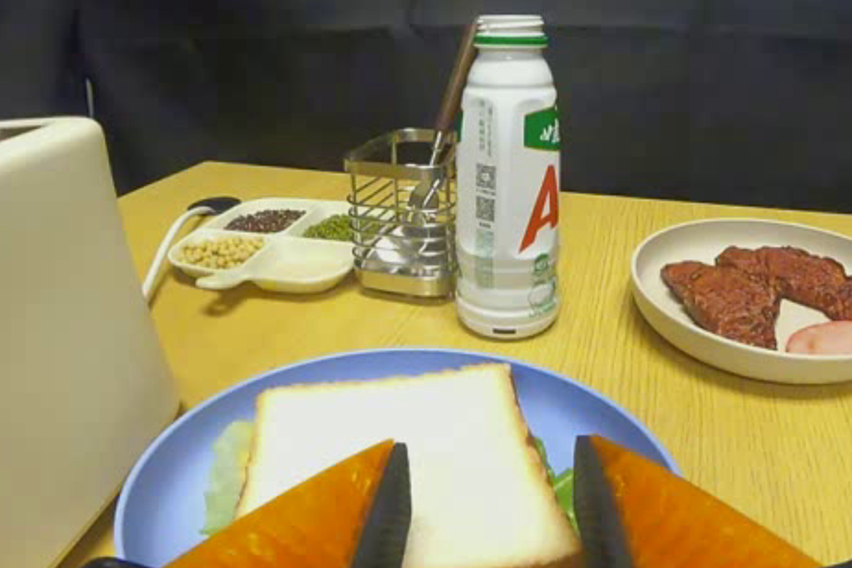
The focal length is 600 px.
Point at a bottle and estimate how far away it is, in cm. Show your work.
Location: (511, 142)
Endpoints: (456, 176), (559, 176)
Size in pixels = 559 − 456 = 103 px
Real size ≈ 5.8 cm
Distance = focal length × real size / size in pixels = 600 × 5.8 / 103 = 33.8 cm
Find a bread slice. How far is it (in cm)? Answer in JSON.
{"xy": [495, 543], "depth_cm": 12.8}
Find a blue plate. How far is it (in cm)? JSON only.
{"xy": [159, 511], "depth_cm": 17.7}
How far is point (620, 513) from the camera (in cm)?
10.2
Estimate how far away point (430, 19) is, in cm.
66.4
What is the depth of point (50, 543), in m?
0.143
